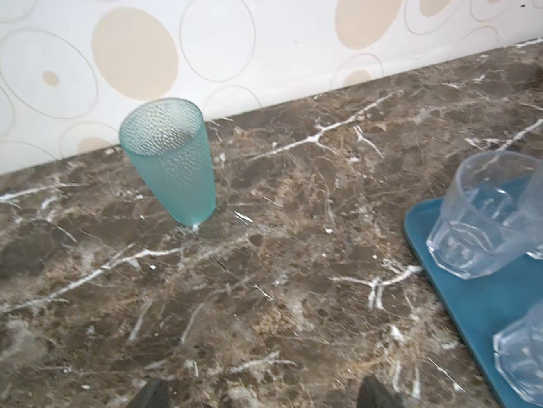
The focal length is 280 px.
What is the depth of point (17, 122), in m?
0.384
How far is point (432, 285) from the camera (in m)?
0.282
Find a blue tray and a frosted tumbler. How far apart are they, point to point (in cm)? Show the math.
Blue tray: at (487, 302), depth ~ 26.6 cm
Frosted tumbler: at (146, 141), depth ~ 28.1 cm
Gap across the image ~ 36.7 cm
Depth gap = 28.1 - 26.6 = 1.5 cm
Straight-line distance = sqrt(gap across the image**2 + depth gap**2) = sqrt(36.7**2 + 1.5**2) = 36.7 cm
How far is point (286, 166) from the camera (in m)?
0.381
